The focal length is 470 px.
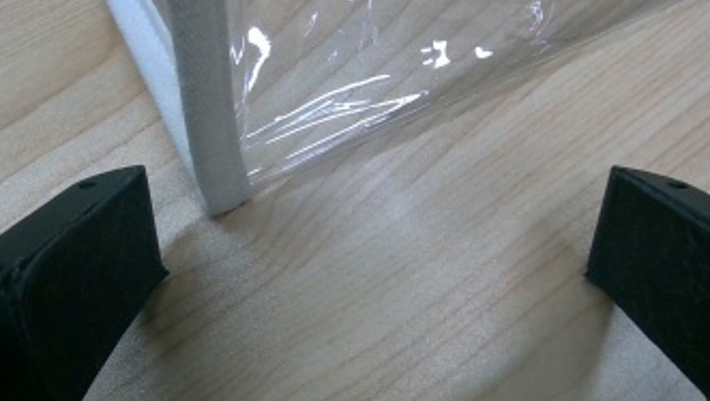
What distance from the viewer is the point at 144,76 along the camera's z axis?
11.3 cm

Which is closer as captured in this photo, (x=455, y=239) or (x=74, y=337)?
(x=74, y=337)

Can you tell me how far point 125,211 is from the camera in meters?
0.075

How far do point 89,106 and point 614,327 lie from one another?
0.128 m

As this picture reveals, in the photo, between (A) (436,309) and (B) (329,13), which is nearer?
(A) (436,309)

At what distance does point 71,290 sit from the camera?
62 mm

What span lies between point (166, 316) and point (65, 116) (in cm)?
5.6

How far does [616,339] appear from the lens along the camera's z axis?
0.095m

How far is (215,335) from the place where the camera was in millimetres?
93

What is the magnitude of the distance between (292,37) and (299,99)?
0.019 meters

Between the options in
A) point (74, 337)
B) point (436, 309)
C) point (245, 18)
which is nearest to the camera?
point (74, 337)

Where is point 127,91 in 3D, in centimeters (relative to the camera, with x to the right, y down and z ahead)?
(-5.6, -2.7, 11.3)

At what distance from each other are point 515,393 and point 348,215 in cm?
4.9

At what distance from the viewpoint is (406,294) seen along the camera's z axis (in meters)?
0.097

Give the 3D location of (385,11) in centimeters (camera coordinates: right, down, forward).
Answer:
(0.8, -5.0, 12.4)

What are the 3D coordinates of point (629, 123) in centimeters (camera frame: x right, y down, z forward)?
(6.6, -1.9, 11.3)

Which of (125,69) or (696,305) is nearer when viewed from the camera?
(696,305)

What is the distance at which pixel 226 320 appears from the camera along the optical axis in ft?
0.310

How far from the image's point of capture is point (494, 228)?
0.337 feet

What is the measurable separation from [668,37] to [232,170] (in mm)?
117

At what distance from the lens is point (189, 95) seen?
0.067 m

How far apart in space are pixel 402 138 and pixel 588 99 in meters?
0.048

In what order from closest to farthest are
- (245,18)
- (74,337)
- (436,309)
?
(74,337), (436,309), (245,18)
